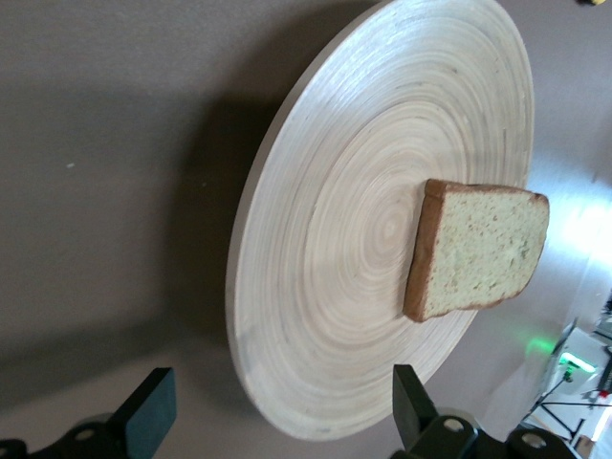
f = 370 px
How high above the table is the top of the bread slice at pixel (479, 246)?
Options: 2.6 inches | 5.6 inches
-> 2.6 inches
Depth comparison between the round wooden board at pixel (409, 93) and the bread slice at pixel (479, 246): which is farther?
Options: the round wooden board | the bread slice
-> the bread slice
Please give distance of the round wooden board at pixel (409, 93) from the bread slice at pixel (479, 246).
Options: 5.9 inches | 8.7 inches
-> 5.9 inches
